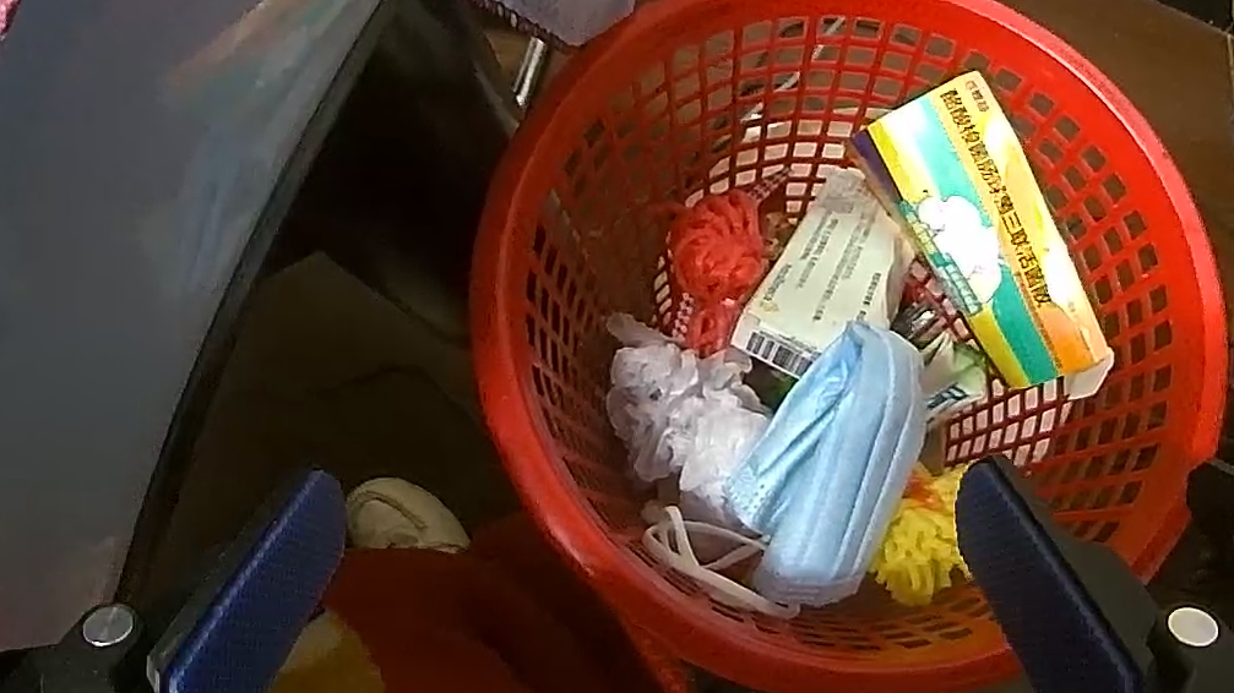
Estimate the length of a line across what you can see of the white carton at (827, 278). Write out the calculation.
Actual span: about 4.2 cm
Endpoints: (781, 250), (892, 318)
Apparent span = sqrt((892 - 781)^2 + (318 - 250)^2) = 130 px
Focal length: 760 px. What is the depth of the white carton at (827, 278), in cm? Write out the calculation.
Depth = focal length * actual span / apparent span = 760 * 4.2 / 130 = 24.6 cm
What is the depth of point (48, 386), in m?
0.074
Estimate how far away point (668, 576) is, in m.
0.178
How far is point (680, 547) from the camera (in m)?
0.185
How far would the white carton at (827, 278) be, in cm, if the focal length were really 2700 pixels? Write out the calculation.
Depth = focal length * actual span / apparent span = 2700 * 4.2 / 130 = 87.2 cm
